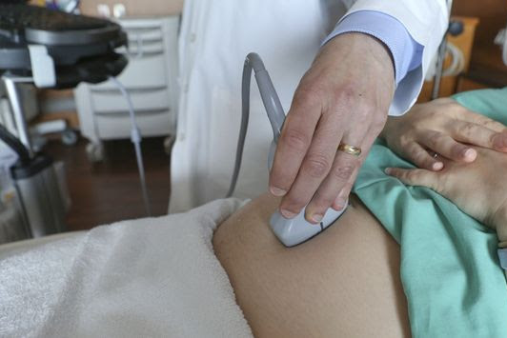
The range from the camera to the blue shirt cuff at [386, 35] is 52.1 cm.
